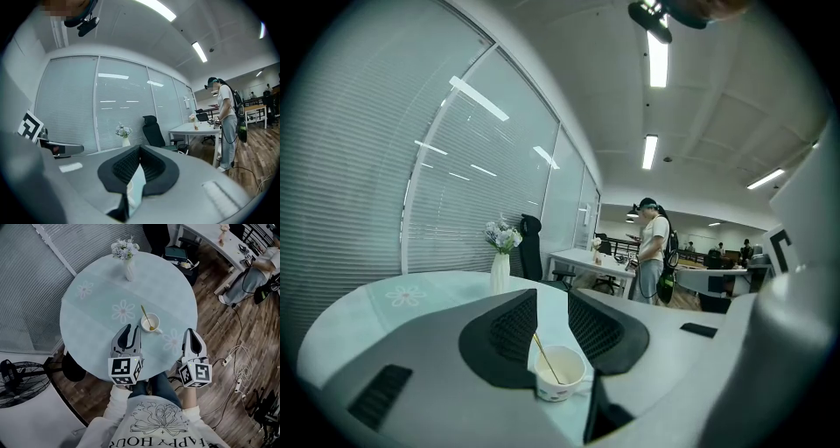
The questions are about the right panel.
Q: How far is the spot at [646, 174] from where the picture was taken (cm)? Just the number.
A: 364.0
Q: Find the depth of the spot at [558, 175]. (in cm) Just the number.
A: 153.7
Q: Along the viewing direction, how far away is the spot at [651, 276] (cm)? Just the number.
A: 114.3
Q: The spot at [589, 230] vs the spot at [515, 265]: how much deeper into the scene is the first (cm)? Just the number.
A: 222.3
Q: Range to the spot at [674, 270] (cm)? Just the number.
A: 113.7
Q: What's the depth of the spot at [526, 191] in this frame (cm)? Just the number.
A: 112.0
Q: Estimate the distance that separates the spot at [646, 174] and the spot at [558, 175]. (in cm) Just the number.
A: 367.3
